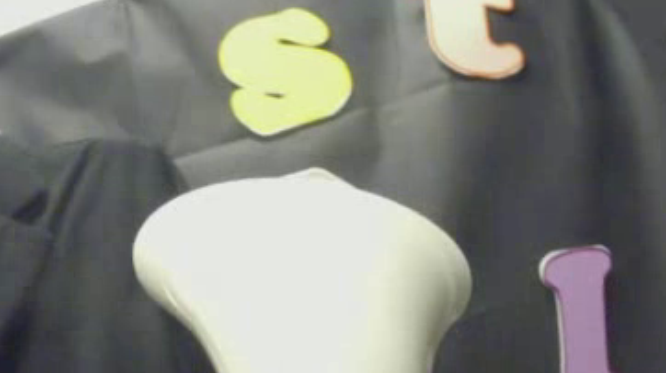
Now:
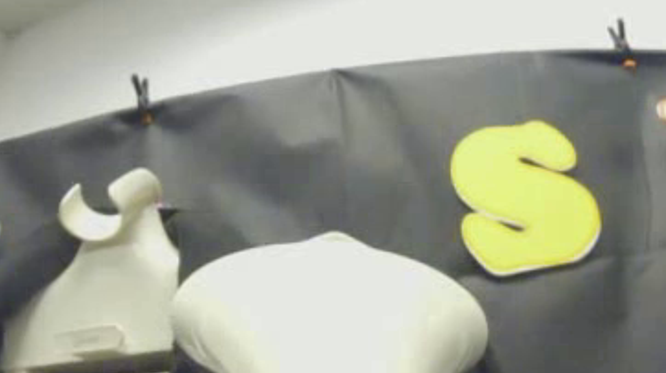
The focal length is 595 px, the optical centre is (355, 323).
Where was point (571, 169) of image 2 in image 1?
[324, 43]
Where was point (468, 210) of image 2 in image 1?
[236, 87]
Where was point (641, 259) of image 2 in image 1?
[391, 108]
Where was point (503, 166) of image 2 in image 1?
[264, 48]
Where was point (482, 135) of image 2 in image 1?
[246, 25]
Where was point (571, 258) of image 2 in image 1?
[326, 113]
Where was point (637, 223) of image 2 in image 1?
[387, 78]
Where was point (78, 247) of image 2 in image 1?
out of view
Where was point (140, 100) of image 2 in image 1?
out of view
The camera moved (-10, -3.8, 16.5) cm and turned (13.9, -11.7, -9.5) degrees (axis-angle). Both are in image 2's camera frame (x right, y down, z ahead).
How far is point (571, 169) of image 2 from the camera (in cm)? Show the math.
Same point in image 1: (324, 43)
Lens distortion: too large to triangulate
Estimated depth ~ 75.3 cm
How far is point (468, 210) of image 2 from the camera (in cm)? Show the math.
Same point in image 1: (236, 87)
Lens distortion: too large to triangulate
Estimated depth ~ 75.1 cm
